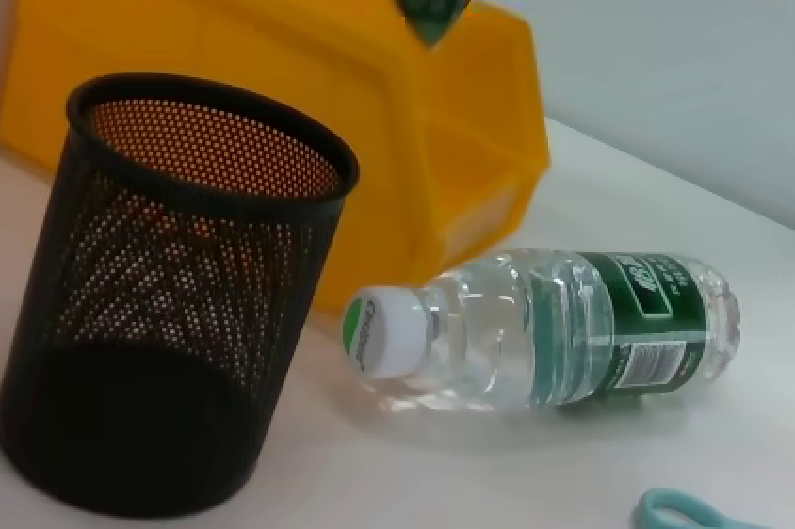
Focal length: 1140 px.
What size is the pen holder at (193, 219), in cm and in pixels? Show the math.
True span ≈ 12.9 cm
Edge pixels: (124, 515), (225, 86)
Apparent span = √((225 − 124)² + (515 − 86)²) = 441 px
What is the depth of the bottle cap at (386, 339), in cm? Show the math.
True span ≈ 2.9 cm
Edge pixels: (386, 287), (386, 377)
Apparent span = 377 − 287 = 90 px
Depth = focal length × true span / apparent span = 1140 × 2.9 / 90 = 36.7 cm
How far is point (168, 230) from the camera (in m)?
0.30
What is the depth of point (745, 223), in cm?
77.9
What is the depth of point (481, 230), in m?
0.50
